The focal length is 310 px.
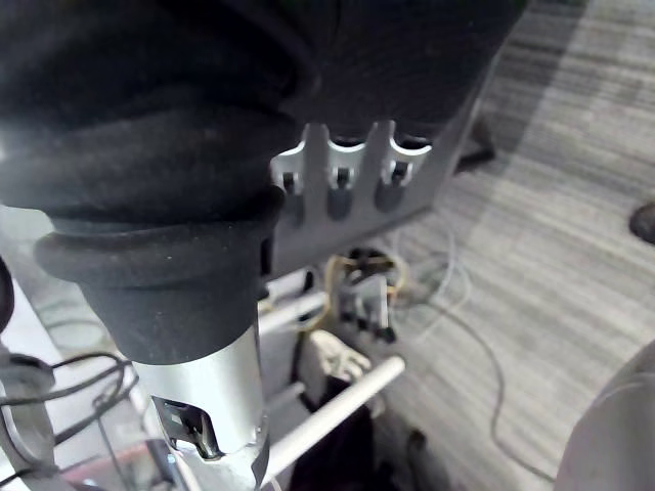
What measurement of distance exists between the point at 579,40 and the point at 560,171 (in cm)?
20.1

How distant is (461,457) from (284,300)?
762 millimetres

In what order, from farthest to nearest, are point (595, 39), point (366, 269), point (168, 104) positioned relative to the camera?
1. point (366, 269)
2. point (595, 39)
3. point (168, 104)

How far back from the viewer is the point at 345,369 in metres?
1.102

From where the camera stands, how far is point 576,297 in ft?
1.924

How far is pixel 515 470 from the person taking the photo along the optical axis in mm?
812

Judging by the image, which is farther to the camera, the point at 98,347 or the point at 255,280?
the point at 98,347

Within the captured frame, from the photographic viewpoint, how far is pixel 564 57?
48.4cm

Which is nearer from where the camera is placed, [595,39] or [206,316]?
[206,316]

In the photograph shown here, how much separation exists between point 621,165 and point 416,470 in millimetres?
1053

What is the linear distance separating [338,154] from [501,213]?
0.621m

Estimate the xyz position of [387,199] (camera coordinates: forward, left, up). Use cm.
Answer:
(18.2, -4.2, 3.3)

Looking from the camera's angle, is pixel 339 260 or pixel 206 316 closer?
pixel 206 316

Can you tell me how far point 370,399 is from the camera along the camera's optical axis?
1.148 metres

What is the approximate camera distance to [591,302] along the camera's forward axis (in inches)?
22.49

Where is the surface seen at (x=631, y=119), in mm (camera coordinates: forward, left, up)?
(450, -478, 206)

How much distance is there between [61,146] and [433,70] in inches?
2.95

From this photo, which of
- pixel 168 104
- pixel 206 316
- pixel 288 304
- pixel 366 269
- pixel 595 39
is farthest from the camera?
pixel 288 304

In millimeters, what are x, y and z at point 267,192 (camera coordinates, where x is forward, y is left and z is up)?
(63, 10, 13)

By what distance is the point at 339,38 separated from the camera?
0.195 feet

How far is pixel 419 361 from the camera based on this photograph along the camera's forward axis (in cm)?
95.4

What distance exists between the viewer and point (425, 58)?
68 mm

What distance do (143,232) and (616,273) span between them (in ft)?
2.408
